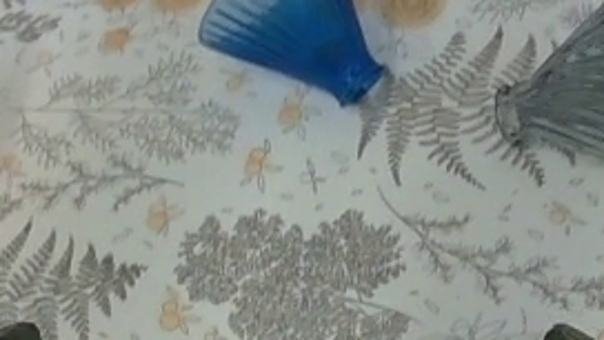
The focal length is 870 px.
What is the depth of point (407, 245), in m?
0.44
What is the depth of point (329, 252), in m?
0.45
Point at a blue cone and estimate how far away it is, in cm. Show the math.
Location: (283, 16)
Endpoints: (218, 50), (352, 2)
Apparent span = sqrt((352 - 218)^2 + (50 - 2)^2) = 142 px
Real span: about 7.7 cm
Depth = focal length * real span / apparent span = 870 * 7.7 / 142 = 47.2 cm
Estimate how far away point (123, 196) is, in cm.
49.3
